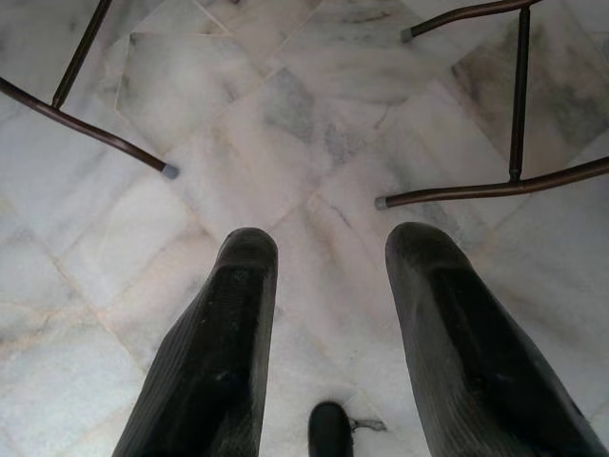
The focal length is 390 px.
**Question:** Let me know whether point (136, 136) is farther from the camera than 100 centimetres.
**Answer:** No.

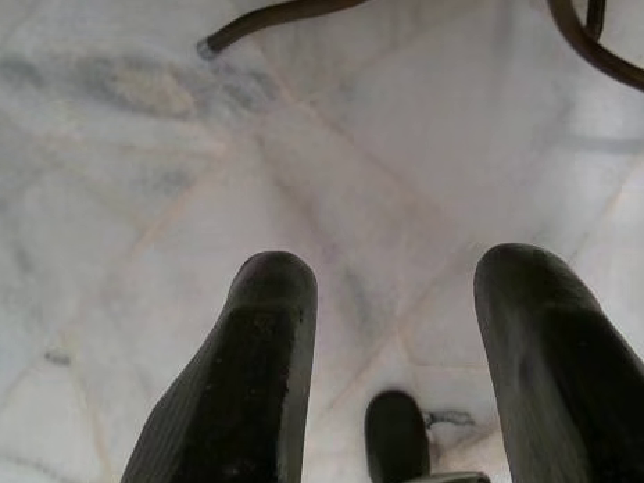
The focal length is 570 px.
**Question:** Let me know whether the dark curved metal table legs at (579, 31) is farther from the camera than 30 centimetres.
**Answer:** Yes.

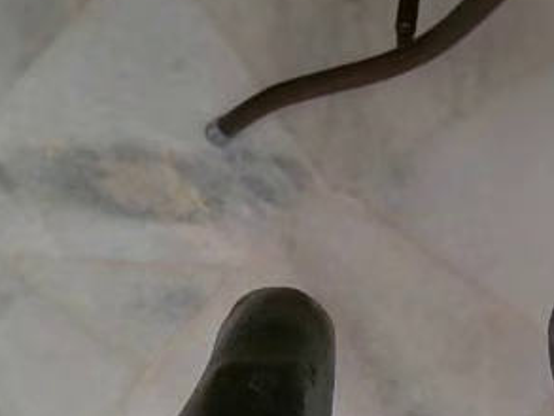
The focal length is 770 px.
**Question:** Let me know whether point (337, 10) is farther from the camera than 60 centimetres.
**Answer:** Yes.

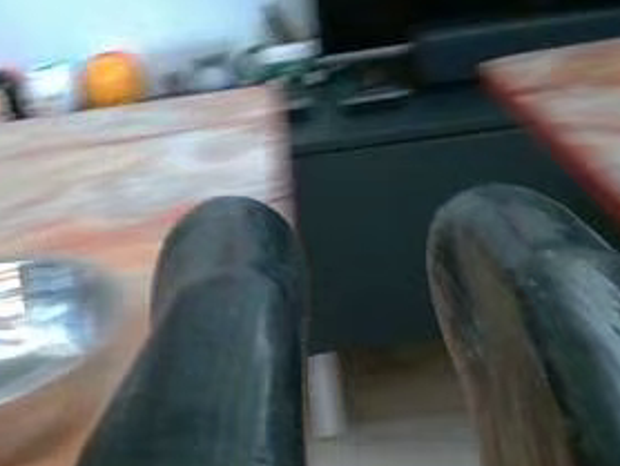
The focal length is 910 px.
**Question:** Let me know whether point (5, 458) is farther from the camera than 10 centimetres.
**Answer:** Yes.

